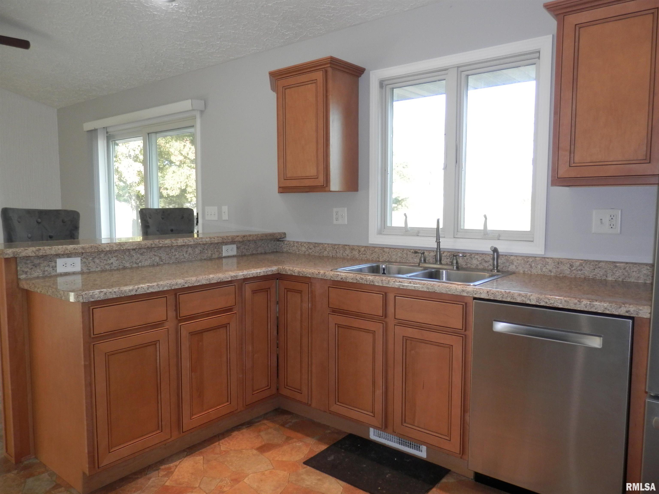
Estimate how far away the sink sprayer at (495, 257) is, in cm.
256.4
